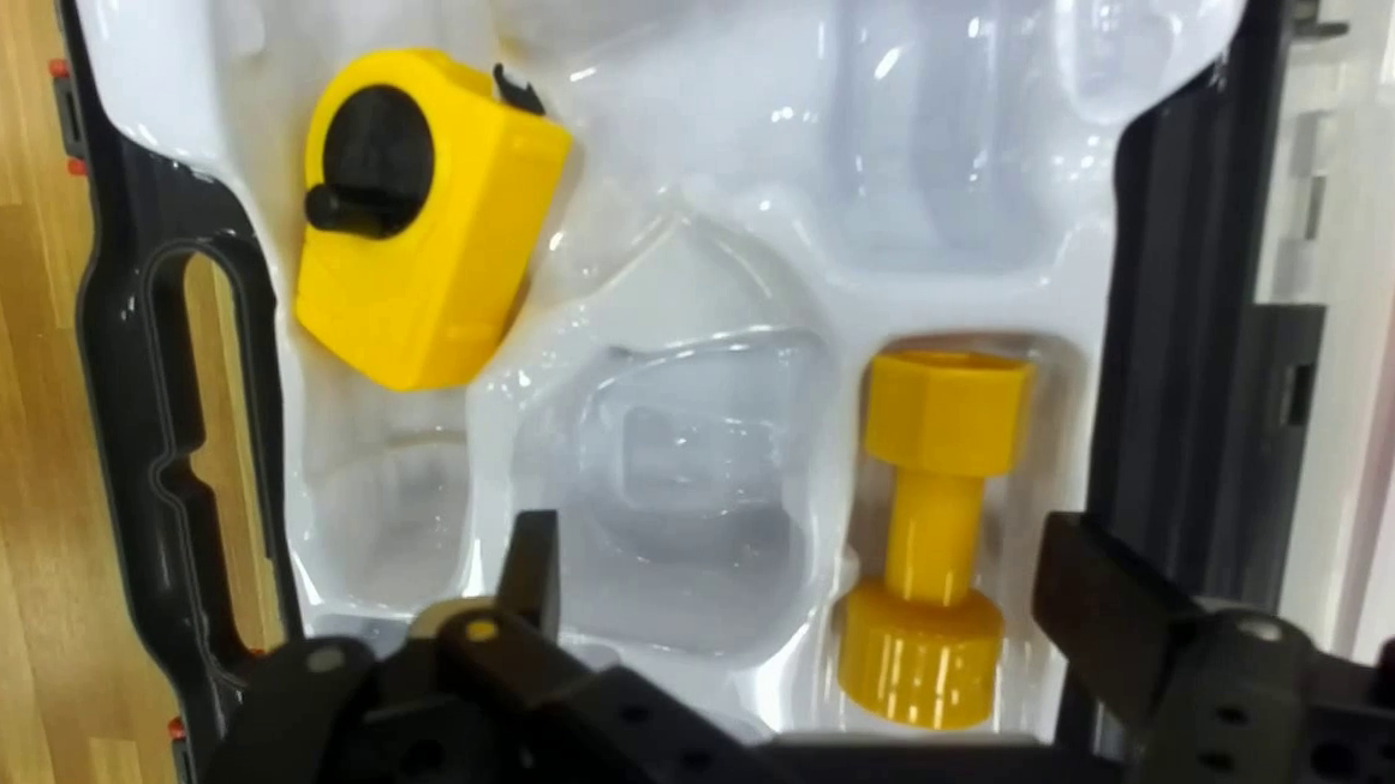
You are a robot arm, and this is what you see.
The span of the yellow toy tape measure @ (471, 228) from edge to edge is 4 cm.
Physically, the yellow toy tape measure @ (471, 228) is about 6 cm in length.
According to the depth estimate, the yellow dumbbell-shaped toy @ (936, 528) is 15 cm from the camera.
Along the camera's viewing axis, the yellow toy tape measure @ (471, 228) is 16 cm out.
